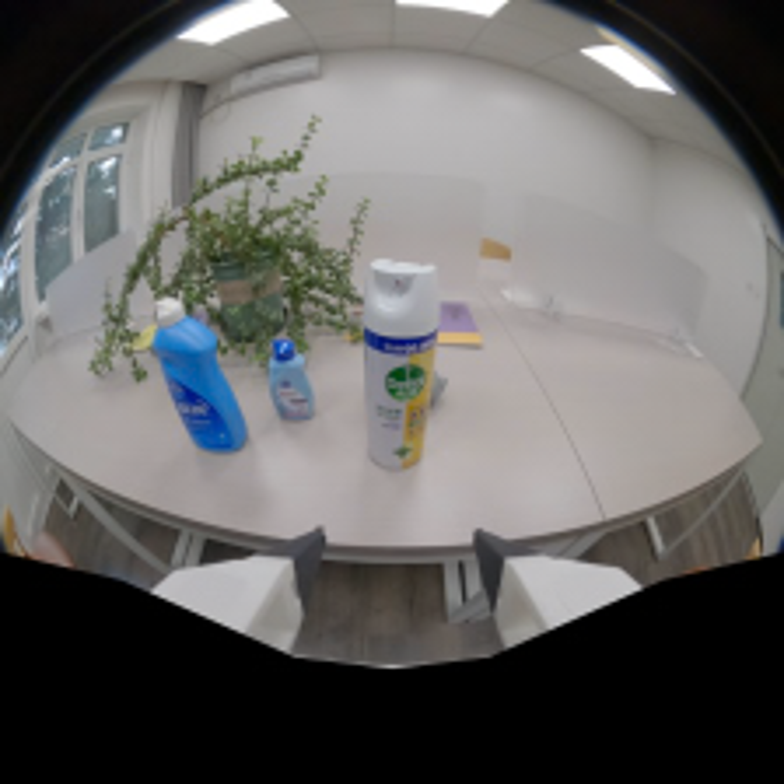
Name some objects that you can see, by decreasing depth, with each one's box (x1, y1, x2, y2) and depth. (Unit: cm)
1. purple notebook: [438, 301, 483, 346], 60.1 cm
2. green potted plant: [91, 116, 368, 382], 46.3 cm
3. small blue bottle: [270, 340, 315, 420], 36.2 cm
4. blue detergent bottle: [154, 298, 248, 452], 28.3 cm
5. white spray can: [364, 259, 441, 469], 22.4 cm

